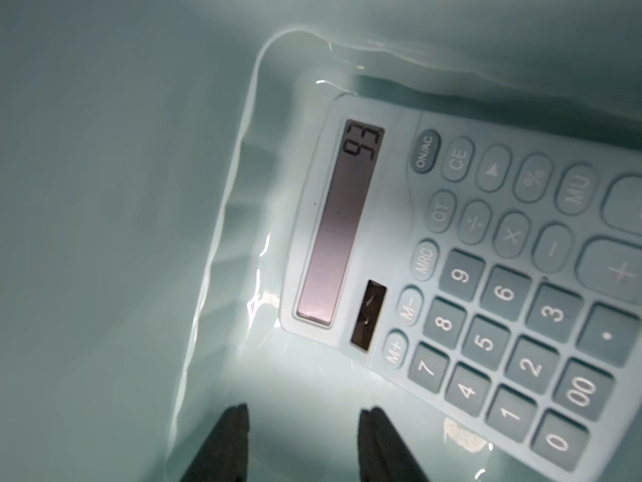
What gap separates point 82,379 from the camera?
0.123 meters

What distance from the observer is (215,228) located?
17.3 centimetres

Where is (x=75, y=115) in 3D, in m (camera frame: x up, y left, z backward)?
(0.031, 0.066, -0.088)

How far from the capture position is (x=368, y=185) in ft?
0.548

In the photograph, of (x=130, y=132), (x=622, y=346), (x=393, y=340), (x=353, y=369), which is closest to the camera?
(x=130, y=132)

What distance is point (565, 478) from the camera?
0.456 ft

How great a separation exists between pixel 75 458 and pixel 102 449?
15mm

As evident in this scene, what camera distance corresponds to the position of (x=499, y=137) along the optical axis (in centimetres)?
14.7

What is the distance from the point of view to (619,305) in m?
0.129

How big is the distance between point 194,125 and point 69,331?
80 millimetres

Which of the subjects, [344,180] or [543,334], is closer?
[543,334]

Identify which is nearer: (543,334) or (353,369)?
(543,334)

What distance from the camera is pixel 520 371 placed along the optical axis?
14.4 centimetres

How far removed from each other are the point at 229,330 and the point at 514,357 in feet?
0.486

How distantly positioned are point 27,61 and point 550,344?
0.185m

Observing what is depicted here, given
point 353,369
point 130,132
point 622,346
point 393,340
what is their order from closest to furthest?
point 130,132 < point 622,346 < point 393,340 < point 353,369

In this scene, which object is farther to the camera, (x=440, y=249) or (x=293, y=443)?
(x=293, y=443)

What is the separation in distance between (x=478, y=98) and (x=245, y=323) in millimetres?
169

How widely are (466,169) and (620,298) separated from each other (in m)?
0.069

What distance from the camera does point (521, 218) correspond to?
0.143 m

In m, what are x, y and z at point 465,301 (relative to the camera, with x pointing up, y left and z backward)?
(-0.024, -0.062, -0.154)

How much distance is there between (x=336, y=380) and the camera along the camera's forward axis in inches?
8.40

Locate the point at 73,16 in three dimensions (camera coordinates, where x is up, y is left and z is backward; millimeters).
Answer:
(51, 60, -79)
